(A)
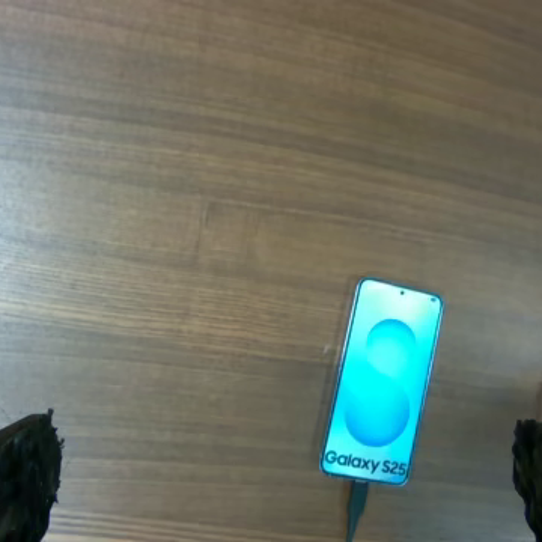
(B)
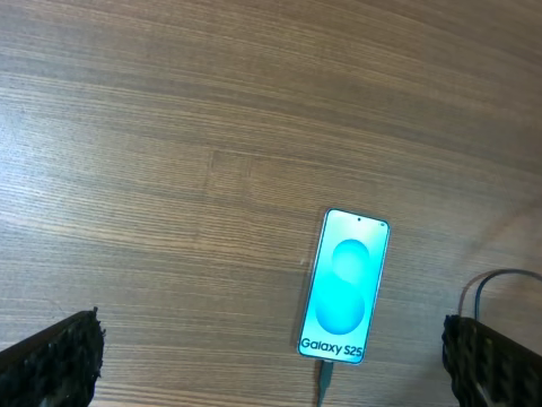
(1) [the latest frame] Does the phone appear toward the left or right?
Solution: right
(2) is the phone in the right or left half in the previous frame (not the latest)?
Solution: right
